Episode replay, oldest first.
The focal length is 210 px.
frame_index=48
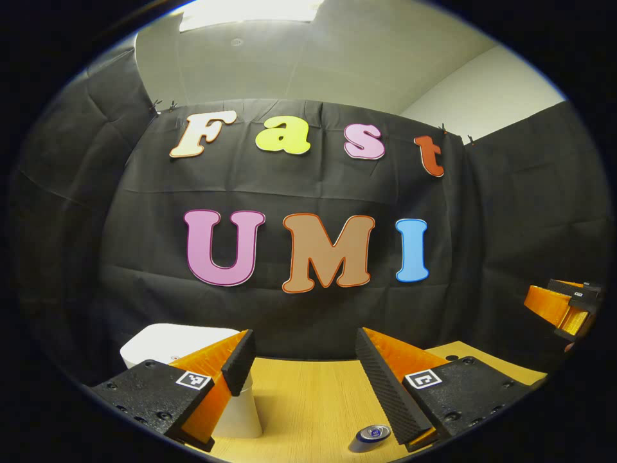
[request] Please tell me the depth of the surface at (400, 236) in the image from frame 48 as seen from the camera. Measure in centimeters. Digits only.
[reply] 70.8
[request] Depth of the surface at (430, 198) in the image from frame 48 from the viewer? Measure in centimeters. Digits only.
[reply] 73.6
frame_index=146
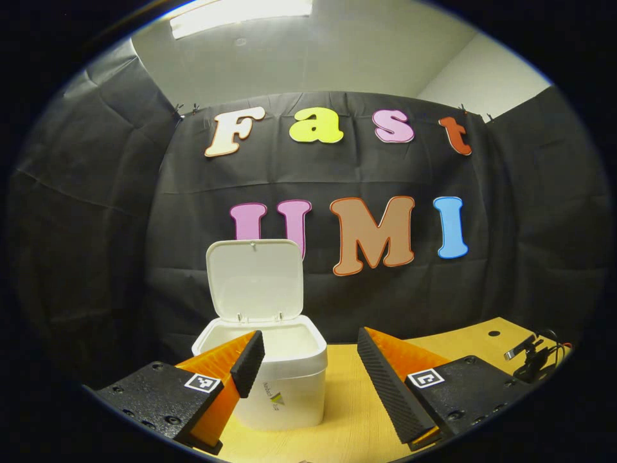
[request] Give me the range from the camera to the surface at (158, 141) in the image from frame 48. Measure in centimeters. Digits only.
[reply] 68.2
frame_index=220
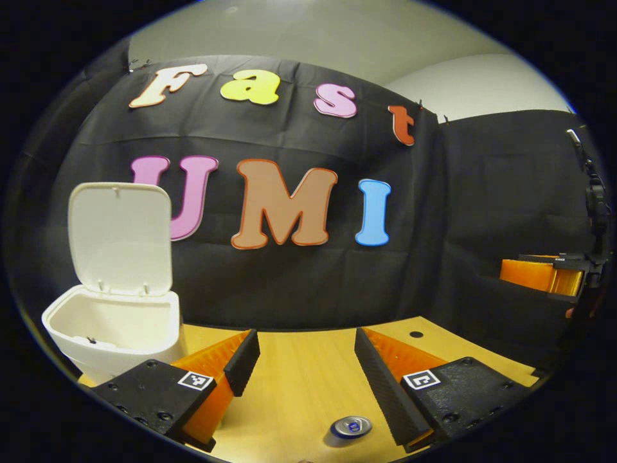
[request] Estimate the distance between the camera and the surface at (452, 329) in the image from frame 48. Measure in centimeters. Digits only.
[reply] 65.5
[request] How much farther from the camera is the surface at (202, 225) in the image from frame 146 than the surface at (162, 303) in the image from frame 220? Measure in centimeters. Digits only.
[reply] 50.4
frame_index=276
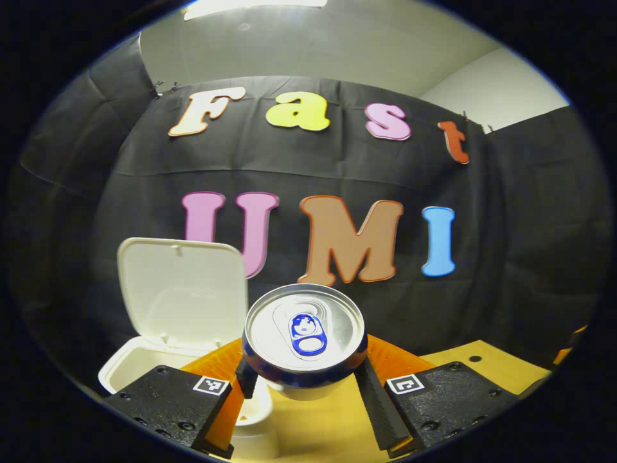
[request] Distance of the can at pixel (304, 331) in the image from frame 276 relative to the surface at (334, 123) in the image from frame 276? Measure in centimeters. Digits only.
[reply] 74.2
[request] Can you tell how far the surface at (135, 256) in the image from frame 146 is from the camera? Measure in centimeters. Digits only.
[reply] 58.2
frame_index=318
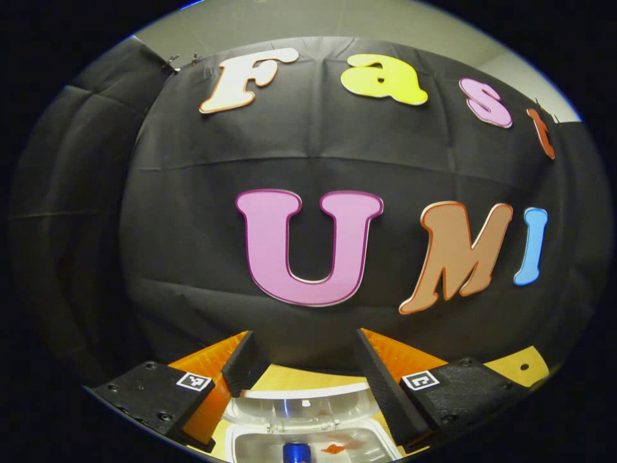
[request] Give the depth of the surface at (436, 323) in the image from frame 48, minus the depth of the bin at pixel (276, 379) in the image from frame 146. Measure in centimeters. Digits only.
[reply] 44.0
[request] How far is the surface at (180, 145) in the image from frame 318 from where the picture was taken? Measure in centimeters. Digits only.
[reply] 44.2
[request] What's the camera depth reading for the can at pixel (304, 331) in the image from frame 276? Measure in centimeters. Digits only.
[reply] 8.1
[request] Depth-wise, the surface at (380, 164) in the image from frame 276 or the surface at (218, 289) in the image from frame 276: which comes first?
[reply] surface at (218, 289) in the image from frame 276
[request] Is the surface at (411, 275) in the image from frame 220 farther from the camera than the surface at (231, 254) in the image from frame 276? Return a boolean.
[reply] True
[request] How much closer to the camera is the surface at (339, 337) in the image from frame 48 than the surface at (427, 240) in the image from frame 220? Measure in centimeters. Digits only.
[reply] 11.8
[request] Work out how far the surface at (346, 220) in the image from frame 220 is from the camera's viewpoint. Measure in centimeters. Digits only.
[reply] 68.7
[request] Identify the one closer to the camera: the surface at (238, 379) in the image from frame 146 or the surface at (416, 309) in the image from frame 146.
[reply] surface at (238, 379) in the image from frame 146
